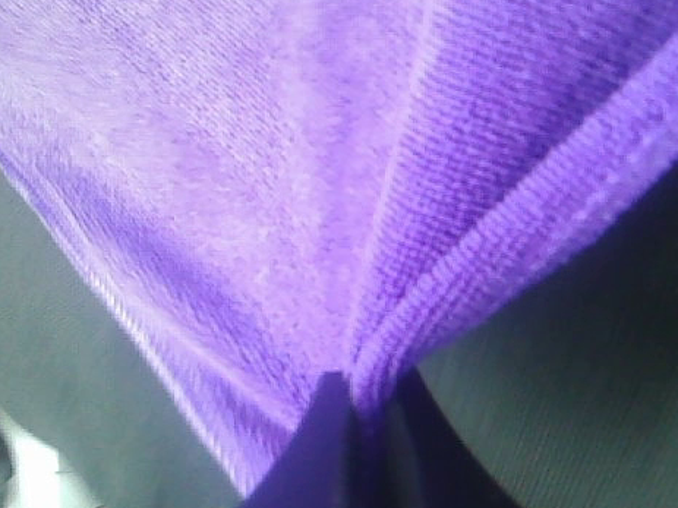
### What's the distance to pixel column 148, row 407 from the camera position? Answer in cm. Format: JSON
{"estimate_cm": 25.5}

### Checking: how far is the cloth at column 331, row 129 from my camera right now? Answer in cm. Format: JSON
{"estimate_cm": 16.1}

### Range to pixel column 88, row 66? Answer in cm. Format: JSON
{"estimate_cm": 21.3}

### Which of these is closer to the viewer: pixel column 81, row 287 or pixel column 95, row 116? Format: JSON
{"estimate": "pixel column 95, row 116"}

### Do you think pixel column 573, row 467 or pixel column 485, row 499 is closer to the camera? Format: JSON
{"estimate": "pixel column 485, row 499"}

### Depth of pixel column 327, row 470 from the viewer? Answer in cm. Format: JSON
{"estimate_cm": 8.6}

